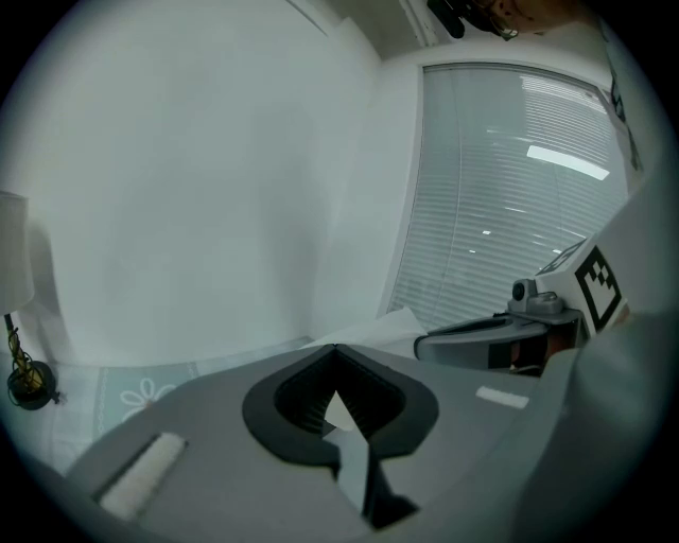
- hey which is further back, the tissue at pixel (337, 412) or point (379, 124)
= point (379, 124)
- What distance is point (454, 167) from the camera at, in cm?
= 45.7
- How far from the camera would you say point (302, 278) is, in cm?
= 62.1
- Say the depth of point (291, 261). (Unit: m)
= 0.558
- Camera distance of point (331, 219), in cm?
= 66.6
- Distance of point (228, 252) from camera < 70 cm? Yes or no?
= yes
